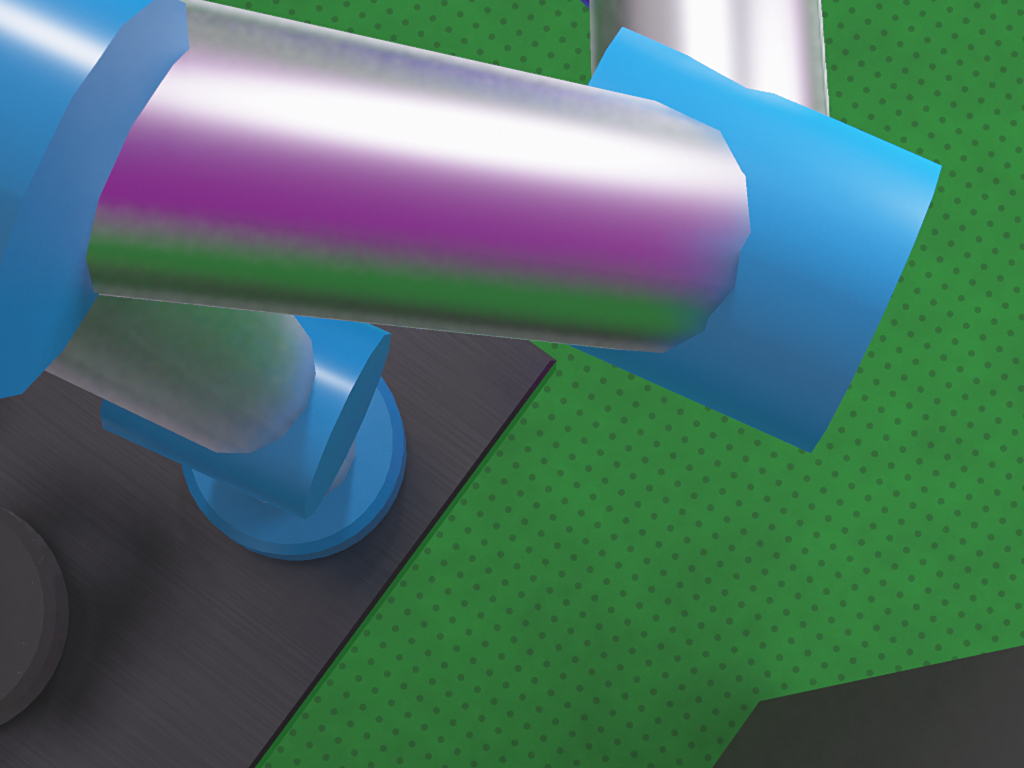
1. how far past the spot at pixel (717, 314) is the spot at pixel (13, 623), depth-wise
It's 44.9cm farther away.
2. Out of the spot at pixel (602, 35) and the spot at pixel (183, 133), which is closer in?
Looks like the spot at pixel (183, 133).
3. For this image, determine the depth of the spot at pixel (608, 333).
Roughly 47.2cm from the viewpoint.
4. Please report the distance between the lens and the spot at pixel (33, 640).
Depth: 93.0cm.
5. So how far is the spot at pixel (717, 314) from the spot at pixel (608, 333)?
roughly 2.5cm
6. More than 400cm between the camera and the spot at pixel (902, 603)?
No.
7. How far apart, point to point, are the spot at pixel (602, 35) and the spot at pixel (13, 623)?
About 49.0cm, straight-line.
